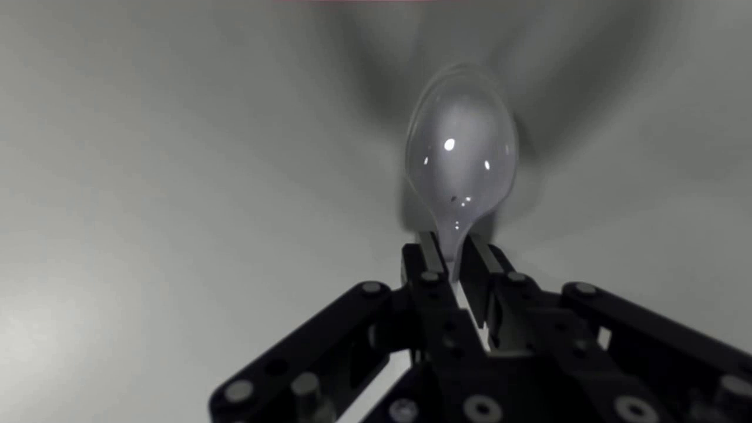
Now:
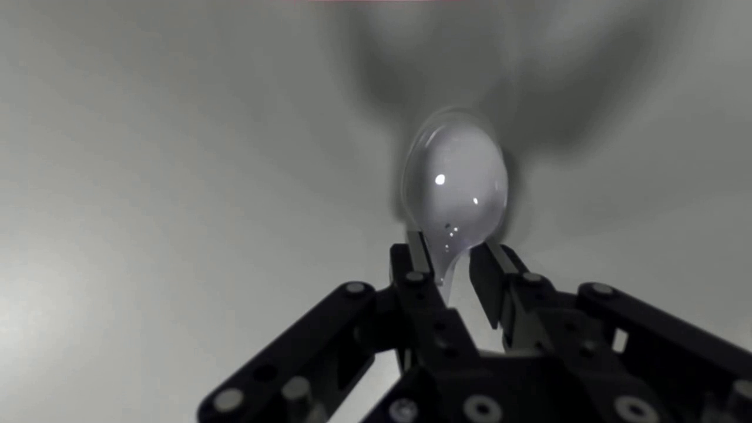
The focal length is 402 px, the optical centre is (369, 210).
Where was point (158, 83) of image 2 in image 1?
[196, 38]
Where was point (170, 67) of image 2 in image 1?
[209, 18]
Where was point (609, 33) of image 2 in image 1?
out of view
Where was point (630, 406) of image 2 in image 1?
on the gripper
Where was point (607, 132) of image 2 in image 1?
[698, 50]
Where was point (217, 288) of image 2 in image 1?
[262, 263]
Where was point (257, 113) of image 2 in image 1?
[304, 62]
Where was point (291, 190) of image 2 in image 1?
[342, 147]
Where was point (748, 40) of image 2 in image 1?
out of view
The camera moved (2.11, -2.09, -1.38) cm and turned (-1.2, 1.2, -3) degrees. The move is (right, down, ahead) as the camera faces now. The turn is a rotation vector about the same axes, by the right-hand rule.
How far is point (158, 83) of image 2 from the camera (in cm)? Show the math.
In image 1: (196, 38)
Lens distortion: small
With the camera's turn undone = (196, 38) rotated by (1.2, -1.2, 3) degrees = (194, 17)
Shift in y = 17 - 83 = -66 px
Pixels from centre = 17 - 210 = -193 px
Depth = (focal length × move down - pixels from centre × move ahead) / shift = (402 × (-2.09) - (-193) × (-1.38)) / (-66) = (-840.18 - 266.34) / (-66) = -1106.52 / (-66) = 16.8 cm
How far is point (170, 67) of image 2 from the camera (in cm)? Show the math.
In image 1: (209, 18)
Lens distortion: small
With the camera's turn undone = (209, 18) rotated by (1.2, -1.2, 3) degrees = (208, -3)
Shift in y = -3 - 67 = -70 px
Pixels from centre = -3 - 210 = -213 px
Depth = (focal length × move down - pixels from centre × move ahead) / shift = (402 × (-2.09) - (-213) × (-1.38)) / (-70) = (-840.18 - 293.94) / (-70) = -1134.12 / (-70) = 16.2 cm
